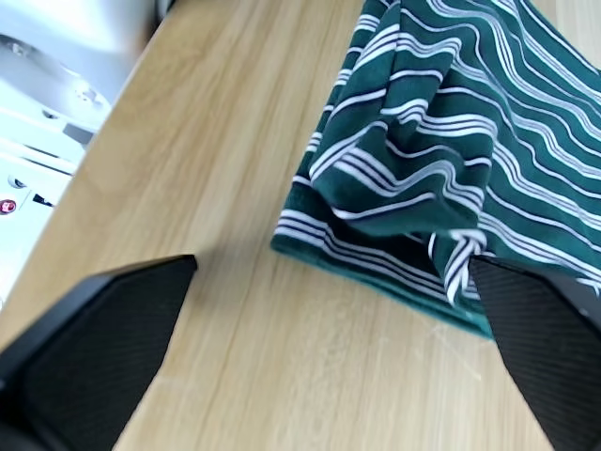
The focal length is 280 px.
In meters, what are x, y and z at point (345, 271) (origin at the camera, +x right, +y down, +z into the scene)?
(0.016, 0.012, 0.113)

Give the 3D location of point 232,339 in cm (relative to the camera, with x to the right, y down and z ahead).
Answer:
(-2.7, 3.7, 10.5)

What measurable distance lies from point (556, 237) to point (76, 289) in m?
0.21

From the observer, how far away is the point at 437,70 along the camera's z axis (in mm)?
130

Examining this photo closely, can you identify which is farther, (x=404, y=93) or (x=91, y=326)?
(x=404, y=93)

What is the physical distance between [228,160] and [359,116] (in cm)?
5.7

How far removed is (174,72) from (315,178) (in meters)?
0.08

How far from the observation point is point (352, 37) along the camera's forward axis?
14.4 centimetres

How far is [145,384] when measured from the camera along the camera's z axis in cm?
7.3

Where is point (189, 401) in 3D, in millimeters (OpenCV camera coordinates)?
(-39, 55, 97)

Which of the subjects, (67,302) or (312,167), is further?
(312,167)

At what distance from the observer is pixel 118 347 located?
2.51 inches

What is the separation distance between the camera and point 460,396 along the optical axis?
0.420ft

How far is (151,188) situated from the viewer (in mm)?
111

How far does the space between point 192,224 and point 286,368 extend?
2.62 inches

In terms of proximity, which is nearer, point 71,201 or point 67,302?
point 67,302

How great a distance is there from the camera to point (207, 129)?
0.400ft

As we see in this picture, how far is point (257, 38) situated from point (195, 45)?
3.0 centimetres

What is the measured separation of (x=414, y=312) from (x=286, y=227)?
0.07m

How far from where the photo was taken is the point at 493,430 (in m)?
0.13

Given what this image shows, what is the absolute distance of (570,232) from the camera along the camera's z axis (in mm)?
158
